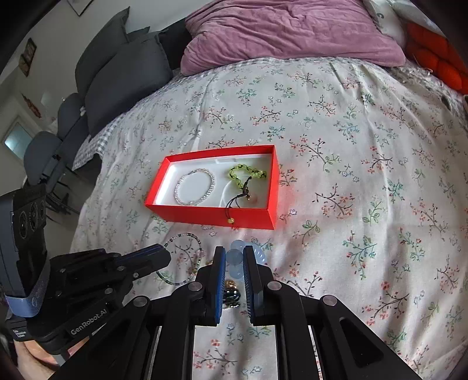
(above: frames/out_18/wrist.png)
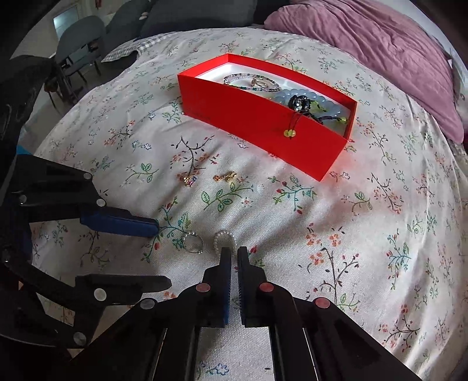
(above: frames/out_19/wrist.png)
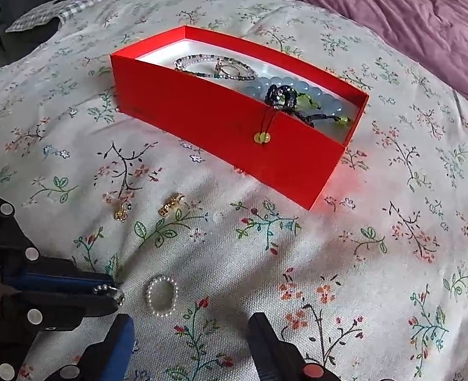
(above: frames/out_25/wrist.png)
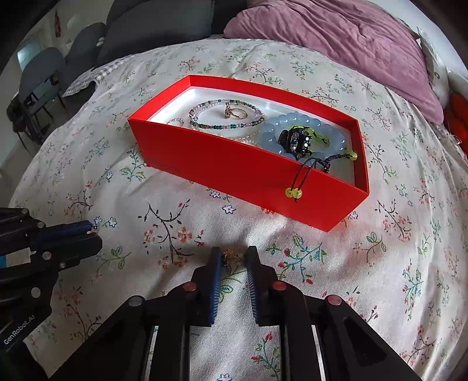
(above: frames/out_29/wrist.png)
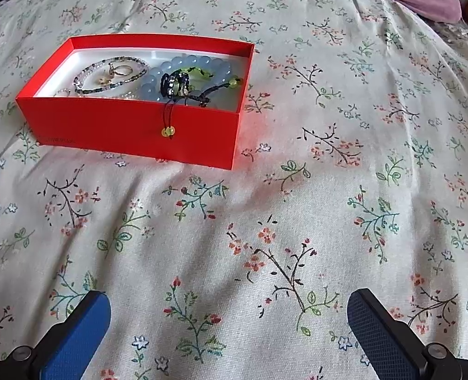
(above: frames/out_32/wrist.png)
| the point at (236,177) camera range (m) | 0.203 |
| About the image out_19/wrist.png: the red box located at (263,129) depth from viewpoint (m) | 0.150 |
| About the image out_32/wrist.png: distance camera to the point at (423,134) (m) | 0.243 |
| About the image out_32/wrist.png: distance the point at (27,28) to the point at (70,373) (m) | 0.557 |
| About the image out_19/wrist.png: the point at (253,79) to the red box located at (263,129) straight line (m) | 0.078 |
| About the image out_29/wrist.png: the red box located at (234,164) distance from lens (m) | 0.111 |
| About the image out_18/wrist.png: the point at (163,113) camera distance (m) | 0.427 |
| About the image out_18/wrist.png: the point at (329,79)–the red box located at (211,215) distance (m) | 0.370 |
